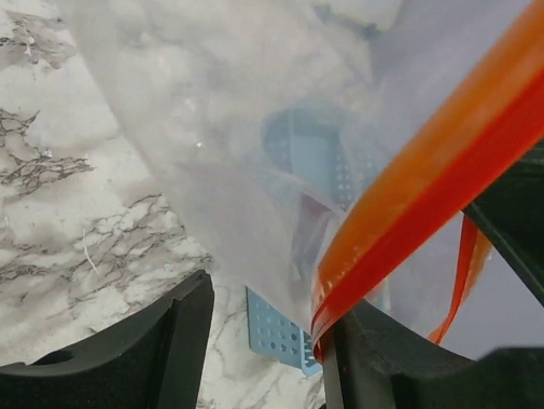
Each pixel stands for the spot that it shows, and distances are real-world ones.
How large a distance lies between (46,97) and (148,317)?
0.967ft

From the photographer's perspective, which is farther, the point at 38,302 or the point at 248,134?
the point at 248,134

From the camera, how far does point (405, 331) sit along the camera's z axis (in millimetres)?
87

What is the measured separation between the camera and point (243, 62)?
50.6cm

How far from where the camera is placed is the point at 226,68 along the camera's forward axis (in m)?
0.483

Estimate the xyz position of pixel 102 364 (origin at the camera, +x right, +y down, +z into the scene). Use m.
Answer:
(-0.027, 0.026, 0.067)

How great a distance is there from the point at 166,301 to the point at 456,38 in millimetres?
761

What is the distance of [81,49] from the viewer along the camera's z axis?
35.4 cm

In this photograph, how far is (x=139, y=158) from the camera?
1.285 ft

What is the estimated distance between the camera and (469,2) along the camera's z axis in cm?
69.8

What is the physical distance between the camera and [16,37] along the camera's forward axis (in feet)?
1.040

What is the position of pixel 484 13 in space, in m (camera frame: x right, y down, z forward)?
(0.345, -0.310, 0.685)

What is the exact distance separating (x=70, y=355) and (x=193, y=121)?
389 mm

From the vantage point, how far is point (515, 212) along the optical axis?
4.40 inches

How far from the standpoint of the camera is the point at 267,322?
1.546 feet

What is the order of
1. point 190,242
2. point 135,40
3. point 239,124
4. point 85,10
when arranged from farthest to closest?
point 239,124, point 190,242, point 135,40, point 85,10

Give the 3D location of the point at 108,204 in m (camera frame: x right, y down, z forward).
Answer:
(-0.140, 0.000, 0.366)

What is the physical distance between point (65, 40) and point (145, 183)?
13.2cm

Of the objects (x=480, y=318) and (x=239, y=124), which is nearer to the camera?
(x=239, y=124)

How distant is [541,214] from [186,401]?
105 mm

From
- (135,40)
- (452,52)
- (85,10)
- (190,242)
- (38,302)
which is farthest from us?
(452,52)

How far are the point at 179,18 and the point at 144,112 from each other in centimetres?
10.9

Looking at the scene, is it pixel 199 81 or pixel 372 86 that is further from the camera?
pixel 372 86
